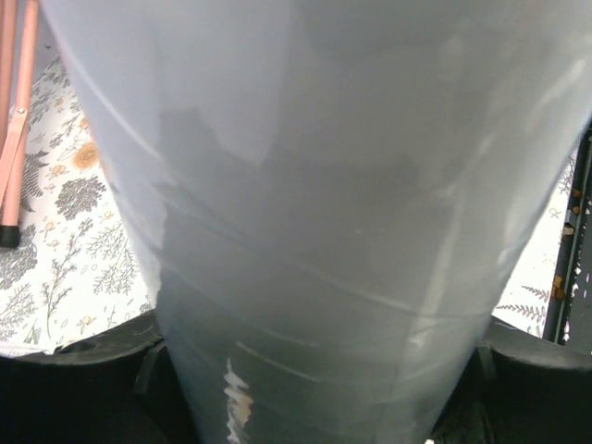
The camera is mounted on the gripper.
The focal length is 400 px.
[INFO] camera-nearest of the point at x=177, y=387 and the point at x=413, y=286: the point at x=413, y=286
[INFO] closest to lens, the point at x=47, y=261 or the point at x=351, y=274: the point at x=351, y=274
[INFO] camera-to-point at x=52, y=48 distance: 0.633m
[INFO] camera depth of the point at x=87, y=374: 0.058m
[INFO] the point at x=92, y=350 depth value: 0.077m
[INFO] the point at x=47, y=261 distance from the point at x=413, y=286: 0.482m
